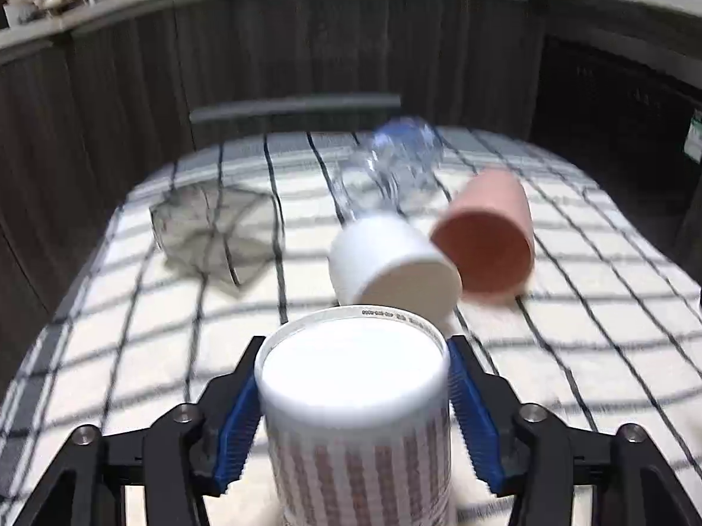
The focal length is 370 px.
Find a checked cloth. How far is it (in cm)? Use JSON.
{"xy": [607, 339], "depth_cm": 21.3}
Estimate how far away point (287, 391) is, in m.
0.087
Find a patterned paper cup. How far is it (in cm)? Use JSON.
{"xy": [350, 382], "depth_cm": 9.0}
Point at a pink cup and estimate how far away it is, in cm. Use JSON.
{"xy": [485, 230], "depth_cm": 23.8}
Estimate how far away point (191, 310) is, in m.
0.243
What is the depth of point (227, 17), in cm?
75.6
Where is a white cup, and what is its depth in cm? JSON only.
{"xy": [383, 262], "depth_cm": 18.5}
